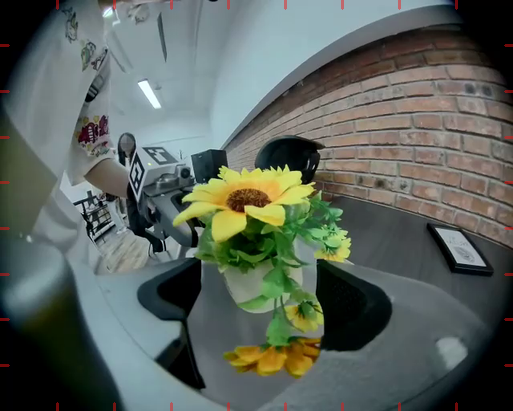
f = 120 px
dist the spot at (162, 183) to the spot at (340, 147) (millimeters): 672
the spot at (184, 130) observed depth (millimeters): 3138
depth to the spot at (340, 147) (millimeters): 483
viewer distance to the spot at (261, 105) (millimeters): 823
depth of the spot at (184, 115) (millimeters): 2952
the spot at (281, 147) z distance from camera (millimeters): 380
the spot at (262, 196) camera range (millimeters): 102
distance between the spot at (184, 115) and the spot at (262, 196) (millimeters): 4476
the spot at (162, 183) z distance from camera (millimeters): 156
